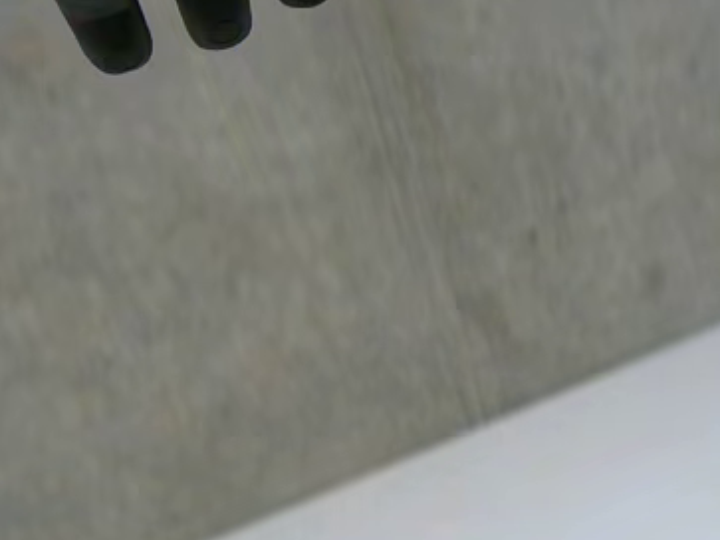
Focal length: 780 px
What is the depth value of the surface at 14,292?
23.9 in
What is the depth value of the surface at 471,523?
22.2 in
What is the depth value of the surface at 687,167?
28.9 in
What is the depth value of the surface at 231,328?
25.6 in
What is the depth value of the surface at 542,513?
21.7 in
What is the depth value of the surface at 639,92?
28.1 in
